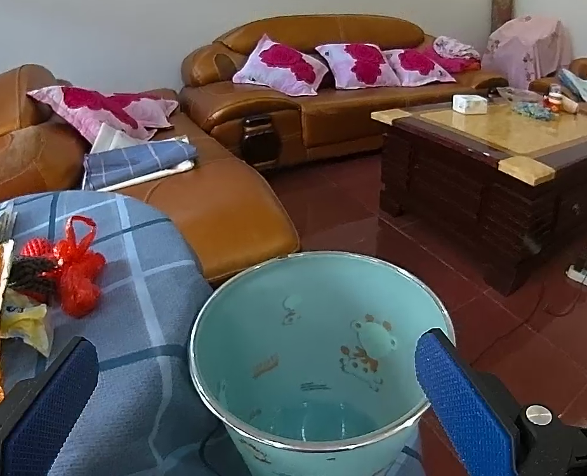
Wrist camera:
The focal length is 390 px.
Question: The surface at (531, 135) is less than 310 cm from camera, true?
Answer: yes

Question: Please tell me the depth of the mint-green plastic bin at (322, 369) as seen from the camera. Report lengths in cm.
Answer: 47.7 cm

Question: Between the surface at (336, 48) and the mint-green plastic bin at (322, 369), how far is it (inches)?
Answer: 95.7 in

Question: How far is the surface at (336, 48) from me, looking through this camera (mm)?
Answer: 2420 mm

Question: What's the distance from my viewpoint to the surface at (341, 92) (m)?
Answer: 2.228 m

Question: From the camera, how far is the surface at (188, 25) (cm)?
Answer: 238.0 cm

